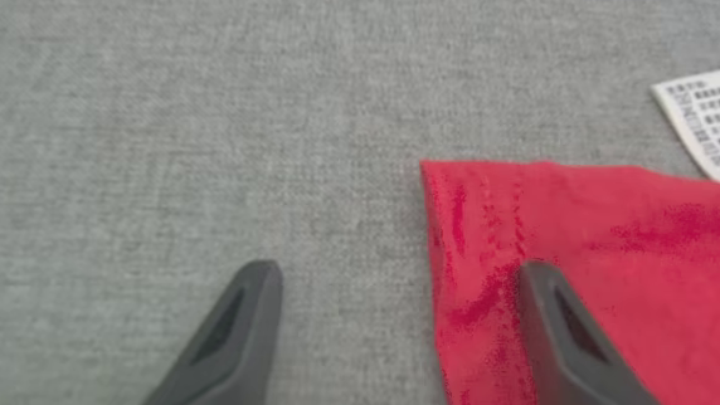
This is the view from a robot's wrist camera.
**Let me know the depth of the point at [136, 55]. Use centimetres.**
13.4 centimetres

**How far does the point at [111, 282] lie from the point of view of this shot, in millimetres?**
105 millimetres

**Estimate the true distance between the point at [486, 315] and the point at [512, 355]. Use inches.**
0.3 inches

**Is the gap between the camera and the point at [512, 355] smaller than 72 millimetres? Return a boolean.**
false

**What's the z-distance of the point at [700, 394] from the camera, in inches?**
3.5 inches

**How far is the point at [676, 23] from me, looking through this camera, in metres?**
0.140 metres

